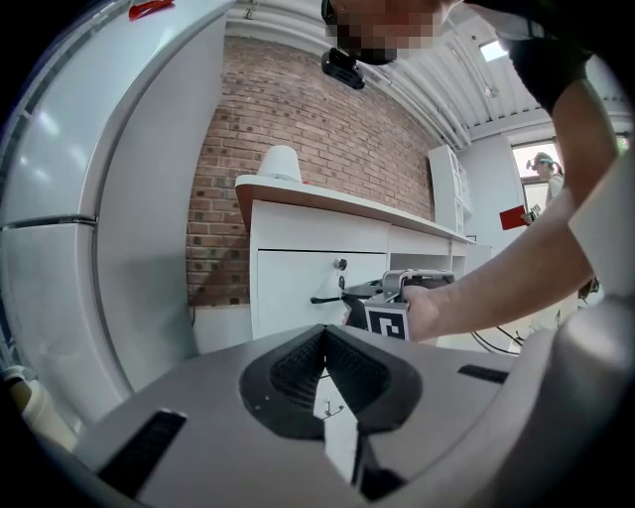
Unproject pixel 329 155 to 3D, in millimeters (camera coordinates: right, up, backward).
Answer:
(79, 628, -855)

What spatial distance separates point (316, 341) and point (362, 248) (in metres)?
0.253

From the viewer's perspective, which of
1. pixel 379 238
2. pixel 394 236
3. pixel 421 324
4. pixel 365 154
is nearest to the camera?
pixel 421 324

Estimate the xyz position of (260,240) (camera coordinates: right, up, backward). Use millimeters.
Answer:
(-89, 20, -223)

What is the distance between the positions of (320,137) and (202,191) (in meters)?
0.767

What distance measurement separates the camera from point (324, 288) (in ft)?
0.918

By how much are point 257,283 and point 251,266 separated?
29mm

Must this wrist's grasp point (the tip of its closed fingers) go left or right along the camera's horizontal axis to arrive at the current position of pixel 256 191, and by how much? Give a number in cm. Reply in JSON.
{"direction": "left", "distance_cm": 9.1}

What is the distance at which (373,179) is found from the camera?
40.21 inches

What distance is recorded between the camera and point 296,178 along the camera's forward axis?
0.567m

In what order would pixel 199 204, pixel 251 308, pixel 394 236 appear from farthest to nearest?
pixel 199 204, pixel 394 236, pixel 251 308

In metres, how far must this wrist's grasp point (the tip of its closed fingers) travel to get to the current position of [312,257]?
0.163

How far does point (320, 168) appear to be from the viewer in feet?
2.738

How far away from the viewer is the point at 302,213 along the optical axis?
250 mm

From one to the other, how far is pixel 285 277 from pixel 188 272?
645mm

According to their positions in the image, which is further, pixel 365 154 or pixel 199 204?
pixel 365 154

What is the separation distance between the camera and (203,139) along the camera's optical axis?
503 mm

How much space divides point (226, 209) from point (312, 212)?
1.924 ft

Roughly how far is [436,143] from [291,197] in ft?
9.163

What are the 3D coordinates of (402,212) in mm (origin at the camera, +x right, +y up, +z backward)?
(177, 85, -283)

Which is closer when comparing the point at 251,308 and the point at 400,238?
the point at 251,308

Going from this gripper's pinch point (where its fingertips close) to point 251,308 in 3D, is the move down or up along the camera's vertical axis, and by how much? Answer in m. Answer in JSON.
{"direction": "down", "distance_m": 0.035}

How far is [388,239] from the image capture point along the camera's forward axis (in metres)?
0.357

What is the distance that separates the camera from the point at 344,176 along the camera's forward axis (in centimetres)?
91.0

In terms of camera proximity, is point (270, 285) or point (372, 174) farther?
point (372, 174)

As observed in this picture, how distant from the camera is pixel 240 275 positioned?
26.87 inches

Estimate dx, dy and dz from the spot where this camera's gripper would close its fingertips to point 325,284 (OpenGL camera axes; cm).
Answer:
(0.8, -0.6, -17.1)
